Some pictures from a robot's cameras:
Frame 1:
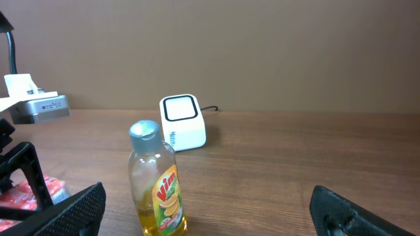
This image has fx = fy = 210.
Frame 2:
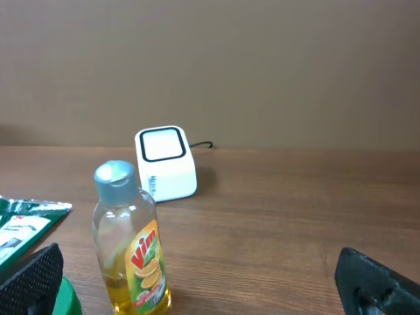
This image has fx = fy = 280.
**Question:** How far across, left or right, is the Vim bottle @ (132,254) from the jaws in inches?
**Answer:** Left: 2.2 inches.

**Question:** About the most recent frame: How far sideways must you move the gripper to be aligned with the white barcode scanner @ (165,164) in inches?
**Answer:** Left: 2.2 inches.

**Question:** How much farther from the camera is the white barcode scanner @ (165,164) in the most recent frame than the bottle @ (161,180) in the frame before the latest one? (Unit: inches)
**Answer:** 8.6 inches.

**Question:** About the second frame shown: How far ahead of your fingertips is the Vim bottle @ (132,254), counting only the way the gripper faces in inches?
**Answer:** 4.1 inches.

